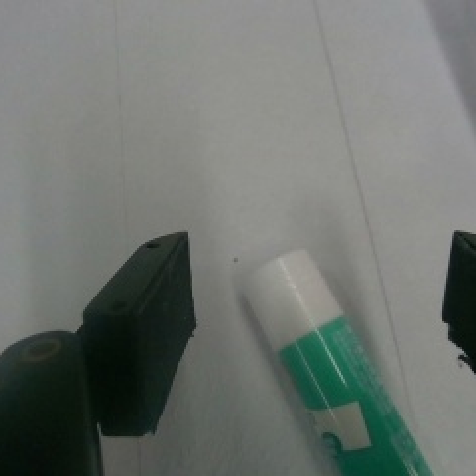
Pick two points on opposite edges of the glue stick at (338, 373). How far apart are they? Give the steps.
Real size: about 2.3 cm
Endpoints: (299, 396), (367, 358)
Size in the image = sqrt((367 - 299)^2 + (396 - 358)^2) = 78 px
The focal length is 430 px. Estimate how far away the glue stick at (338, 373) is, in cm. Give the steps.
Depth = focal length * real size / size in the image = 430 * 2.3 / 78 = 12.7 cm
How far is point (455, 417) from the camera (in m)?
0.146
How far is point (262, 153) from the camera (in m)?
0.173
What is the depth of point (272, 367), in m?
0.150
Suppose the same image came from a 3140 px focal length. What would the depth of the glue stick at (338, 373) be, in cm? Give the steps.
Depth = focal length * real size / size in the image = 3140 * 2.3 / 78 = 92.6 cm
